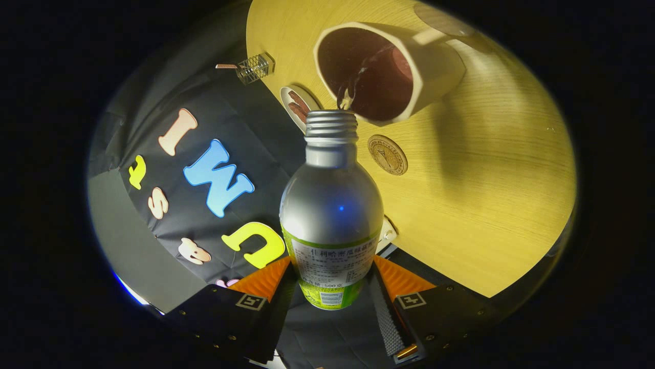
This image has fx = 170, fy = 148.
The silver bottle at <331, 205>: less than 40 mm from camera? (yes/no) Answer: No
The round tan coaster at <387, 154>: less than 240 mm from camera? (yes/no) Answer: No
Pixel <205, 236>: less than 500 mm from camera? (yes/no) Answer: No
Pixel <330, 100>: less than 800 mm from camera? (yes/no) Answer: Yes
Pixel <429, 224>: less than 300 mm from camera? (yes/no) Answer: No
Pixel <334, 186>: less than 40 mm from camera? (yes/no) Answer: No
